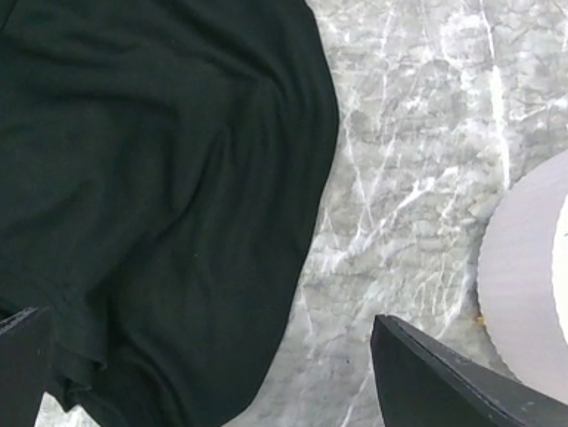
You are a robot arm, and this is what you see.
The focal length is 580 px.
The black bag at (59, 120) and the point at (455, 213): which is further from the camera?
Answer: the point at (455, 213)
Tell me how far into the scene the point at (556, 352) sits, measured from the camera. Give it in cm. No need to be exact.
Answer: 25 centimetres
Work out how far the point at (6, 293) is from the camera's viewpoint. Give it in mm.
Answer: 271 millimetres
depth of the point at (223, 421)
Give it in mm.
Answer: 298 millimetres
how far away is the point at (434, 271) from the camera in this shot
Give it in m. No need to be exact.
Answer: 0.33 metres
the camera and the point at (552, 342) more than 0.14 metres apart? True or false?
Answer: true
